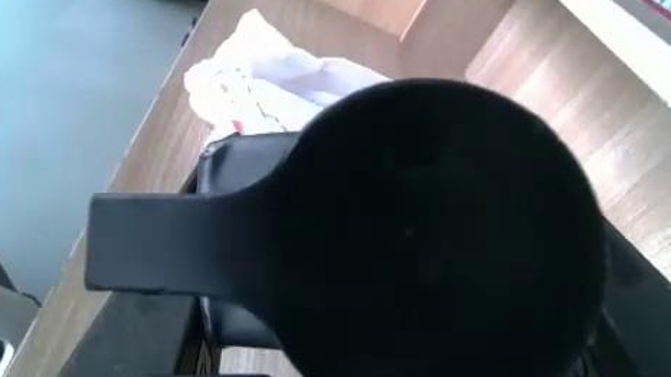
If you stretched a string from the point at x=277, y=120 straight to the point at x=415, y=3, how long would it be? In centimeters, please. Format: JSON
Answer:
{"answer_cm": 51.3}
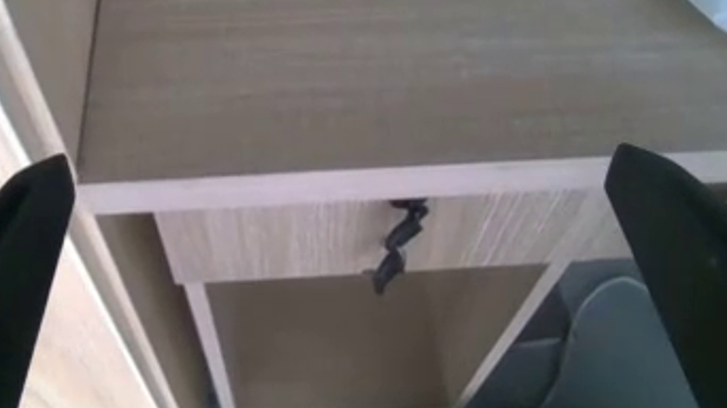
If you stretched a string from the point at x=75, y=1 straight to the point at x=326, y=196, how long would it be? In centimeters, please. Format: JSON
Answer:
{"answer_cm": 15.3}
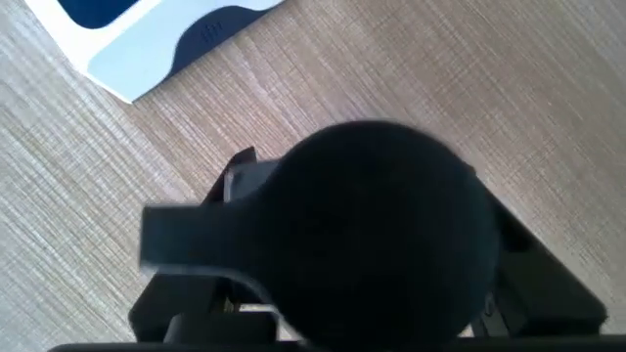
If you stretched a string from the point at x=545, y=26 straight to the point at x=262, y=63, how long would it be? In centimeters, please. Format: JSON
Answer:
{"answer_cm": 14.2}
